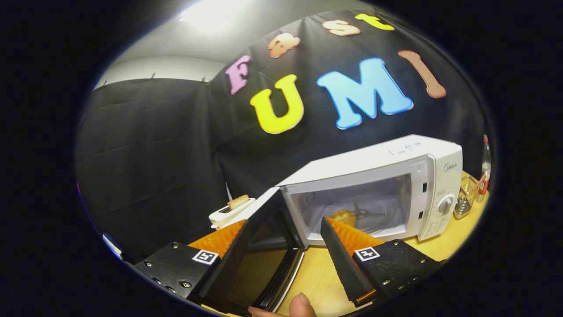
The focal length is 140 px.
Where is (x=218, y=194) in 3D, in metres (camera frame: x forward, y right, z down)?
(0.848, -0.435, 0.229)

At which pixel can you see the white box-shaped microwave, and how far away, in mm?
(374, 176), 204 mm

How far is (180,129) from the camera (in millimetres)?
719

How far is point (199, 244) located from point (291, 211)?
257mm

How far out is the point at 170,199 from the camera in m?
0.578

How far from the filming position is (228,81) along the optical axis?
81.4 centimetres

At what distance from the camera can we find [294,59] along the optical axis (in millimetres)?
541

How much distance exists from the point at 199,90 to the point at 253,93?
615 mm

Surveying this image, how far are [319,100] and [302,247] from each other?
1.971 ft

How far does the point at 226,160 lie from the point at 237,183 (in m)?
0.182

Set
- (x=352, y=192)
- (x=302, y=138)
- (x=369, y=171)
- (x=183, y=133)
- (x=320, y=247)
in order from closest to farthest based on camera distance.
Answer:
(x=369, y=171) < (x=320, y=247) < (x=352, y=192) < (x=302, y=138) < (x=183, y=133)

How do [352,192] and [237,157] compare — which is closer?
[352,192]

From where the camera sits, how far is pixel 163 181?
0.574 metres

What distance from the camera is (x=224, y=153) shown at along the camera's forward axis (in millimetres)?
888

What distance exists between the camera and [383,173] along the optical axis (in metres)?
0.196

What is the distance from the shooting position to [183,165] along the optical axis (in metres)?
0.702

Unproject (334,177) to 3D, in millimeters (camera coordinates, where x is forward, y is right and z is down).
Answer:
(237, 86, 27)

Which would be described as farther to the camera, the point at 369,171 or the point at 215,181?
the point at 215,181
